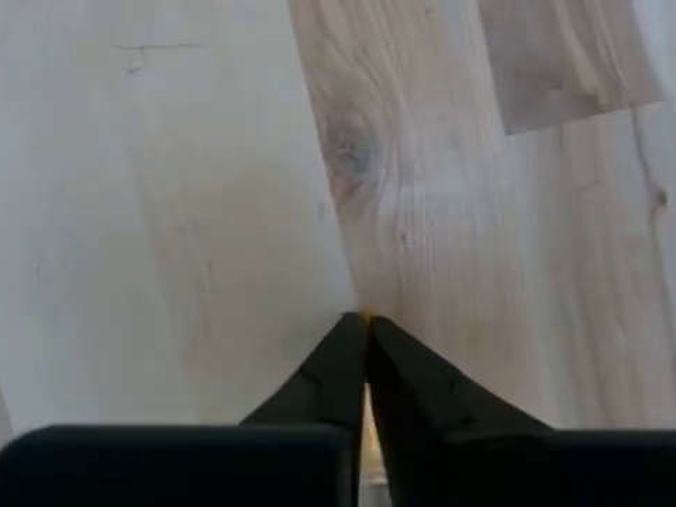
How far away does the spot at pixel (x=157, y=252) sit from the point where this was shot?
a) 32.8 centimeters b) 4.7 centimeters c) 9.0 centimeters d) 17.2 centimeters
c

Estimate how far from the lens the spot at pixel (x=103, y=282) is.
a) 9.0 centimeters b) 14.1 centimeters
a

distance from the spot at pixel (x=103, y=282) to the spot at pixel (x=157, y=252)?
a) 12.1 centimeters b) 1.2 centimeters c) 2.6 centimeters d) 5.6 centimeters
b

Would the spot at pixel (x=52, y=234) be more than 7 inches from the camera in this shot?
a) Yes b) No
b

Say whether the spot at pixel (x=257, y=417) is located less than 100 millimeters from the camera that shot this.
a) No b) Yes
b

